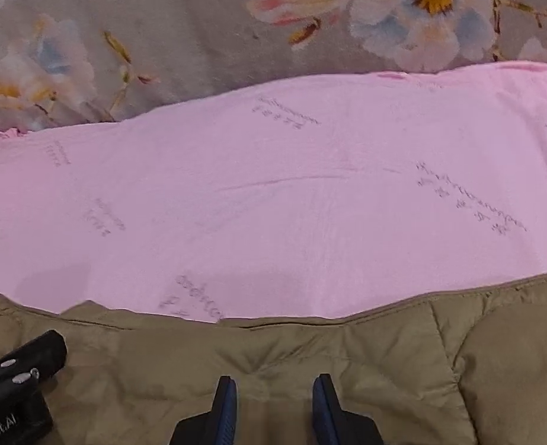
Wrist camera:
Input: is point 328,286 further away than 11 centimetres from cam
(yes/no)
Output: Yes
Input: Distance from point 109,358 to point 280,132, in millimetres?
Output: 314 millimetres
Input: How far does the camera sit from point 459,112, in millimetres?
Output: 387 millimetres
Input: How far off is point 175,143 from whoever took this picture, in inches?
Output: 17.8 inches
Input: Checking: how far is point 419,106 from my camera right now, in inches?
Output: 15.8 inches
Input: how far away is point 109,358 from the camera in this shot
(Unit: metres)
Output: 0.145 metres
